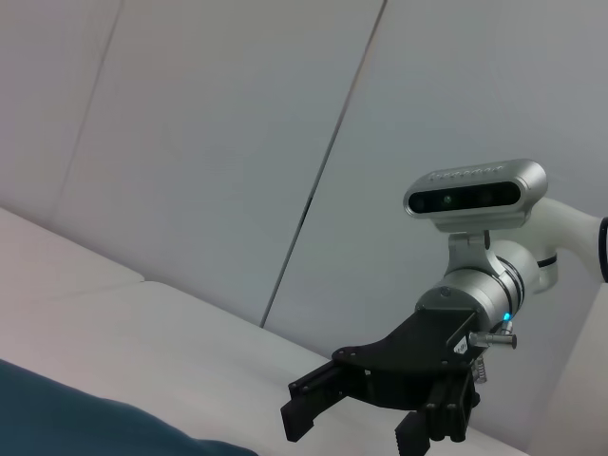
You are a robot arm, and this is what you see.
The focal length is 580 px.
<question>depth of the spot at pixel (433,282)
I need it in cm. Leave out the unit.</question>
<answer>79.5</answer>
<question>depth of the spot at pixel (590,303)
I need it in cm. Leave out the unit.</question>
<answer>73.9</answer>
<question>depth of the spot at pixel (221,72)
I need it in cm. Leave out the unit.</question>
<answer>85.6</answer>
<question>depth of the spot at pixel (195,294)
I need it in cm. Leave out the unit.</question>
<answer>88.2</answer>
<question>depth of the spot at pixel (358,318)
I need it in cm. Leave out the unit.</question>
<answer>82.6</answer>
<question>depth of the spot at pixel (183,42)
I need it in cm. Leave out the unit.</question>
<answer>86.8</answer>
